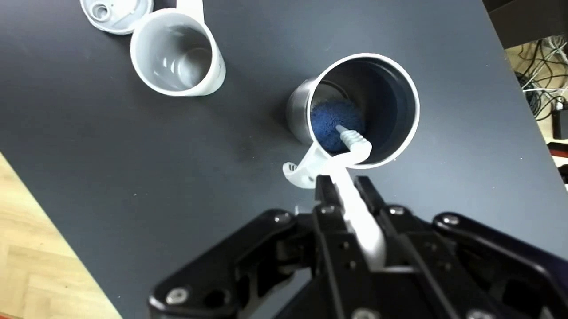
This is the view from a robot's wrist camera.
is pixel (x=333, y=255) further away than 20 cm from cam no
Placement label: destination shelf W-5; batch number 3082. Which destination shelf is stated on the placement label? The stated destination shelf is W-5.
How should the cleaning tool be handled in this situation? It should be held firmly by its white shaft and moved gently so that the container it reaches into does not tip over.
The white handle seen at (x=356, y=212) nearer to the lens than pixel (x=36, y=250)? yes
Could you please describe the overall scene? A black gripper extends over a dark tabletop, and a white-handled brush reaches into an open cup. Another cup stands nearby, a light wood floor is visible at the lower left, and tangled cables lie at the upper right.
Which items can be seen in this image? The image shows a dark table, two cups, a white object with a round end at the top edge, a white-handled brush with blue bristles, part of a black gripper, and some cables.
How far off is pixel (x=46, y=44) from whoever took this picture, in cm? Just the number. 43.9
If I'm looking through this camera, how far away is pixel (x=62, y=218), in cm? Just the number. 47.8
